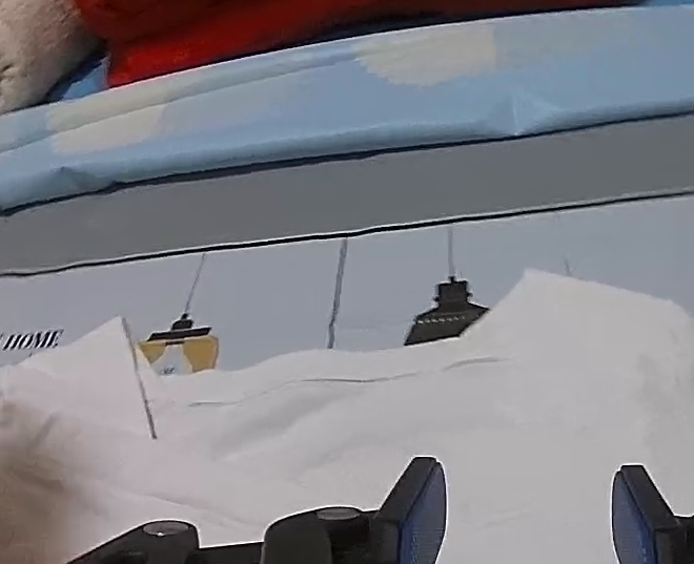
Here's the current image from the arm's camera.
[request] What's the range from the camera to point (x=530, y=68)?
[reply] Estimated at 59.0 centimeters.
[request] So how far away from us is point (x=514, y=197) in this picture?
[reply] It's roughly 49.8 centimeters from the lens.
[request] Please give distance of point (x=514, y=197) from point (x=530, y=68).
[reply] 14.9 centimeters
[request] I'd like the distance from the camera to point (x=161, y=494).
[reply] Around 37.8 centimeters.
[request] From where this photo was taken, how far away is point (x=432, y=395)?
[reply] Roughly 38.8 centimeters from the viewpoint.
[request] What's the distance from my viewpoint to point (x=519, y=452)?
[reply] Maybe 34.9 centimeters.
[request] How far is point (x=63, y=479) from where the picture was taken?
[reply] Close to 39.4 centimeters.
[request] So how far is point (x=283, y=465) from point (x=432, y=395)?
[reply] It comes to 8.2 centimeters.
